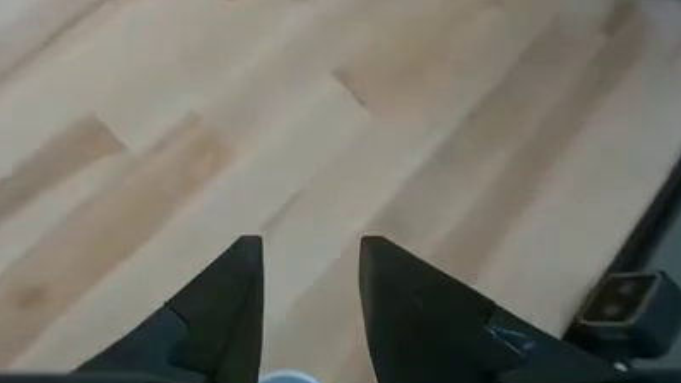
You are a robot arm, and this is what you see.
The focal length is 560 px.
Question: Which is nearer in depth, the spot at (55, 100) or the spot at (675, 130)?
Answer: spot at (55, 100)

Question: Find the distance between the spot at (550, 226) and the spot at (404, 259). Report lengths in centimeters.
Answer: 34.2

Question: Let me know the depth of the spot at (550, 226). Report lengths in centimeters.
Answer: 41.1

